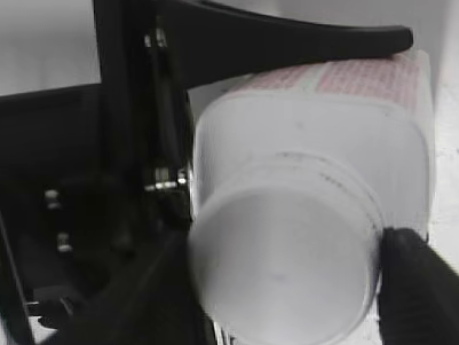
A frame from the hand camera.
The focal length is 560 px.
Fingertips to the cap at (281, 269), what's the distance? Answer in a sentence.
Distance is 16 millimeters.
